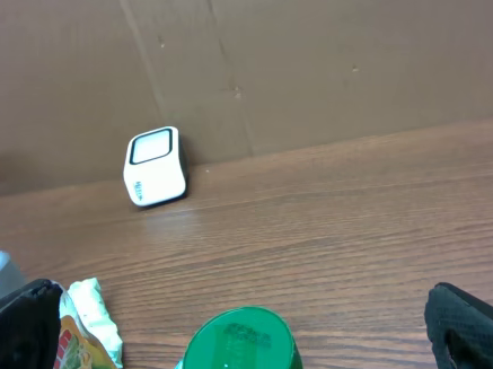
**The green-lidded jar seen at column 244, row 341 - up or down from the gripper's centerline in the wrist image?**
Down

**Along the approach axis only, how far from the fingertips to the green-lidded jar seen at column 244, row 341, in millimeters?**
77 millimetres

